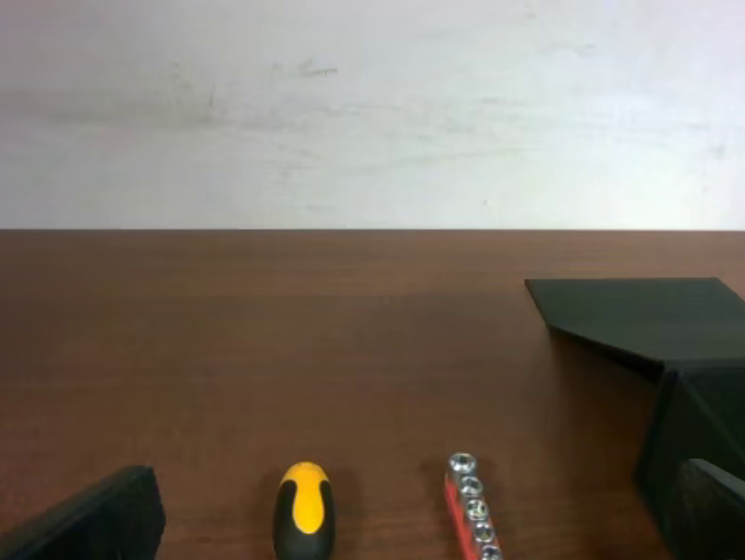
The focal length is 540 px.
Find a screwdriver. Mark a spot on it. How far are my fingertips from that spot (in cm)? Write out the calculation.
Where the fingertips would meet: at (414, 491), depth ≈ 9.5 cm
Screwdriver: at (306, 497), depth ≈ 26.0 cm
Ahead = object depth - fingertip depth = 26.0 - 9.5 = 16.5 cm
Right of the fingertips ≈ -5.4 cm
Down from the fingertips ≈ 6.2 cm
Total distance = √(ahead² + right² + down²) = √(16.5² + (-5.4)² + 6.2²) = 18.4 cm
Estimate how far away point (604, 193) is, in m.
0.627
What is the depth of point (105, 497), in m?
0.079
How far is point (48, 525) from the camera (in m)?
0.069
